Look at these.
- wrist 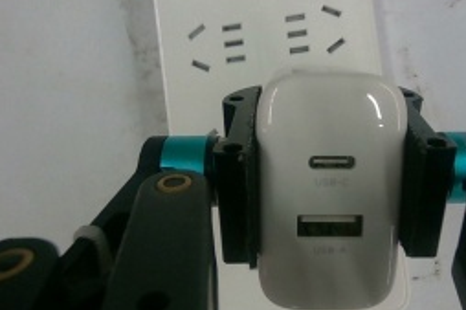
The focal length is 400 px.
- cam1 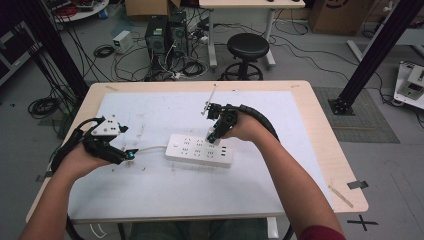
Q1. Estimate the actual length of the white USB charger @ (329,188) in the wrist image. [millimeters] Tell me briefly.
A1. About 58 millimeters.

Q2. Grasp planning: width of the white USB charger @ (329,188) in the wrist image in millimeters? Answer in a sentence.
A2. I'd estimate 32 millimeters.

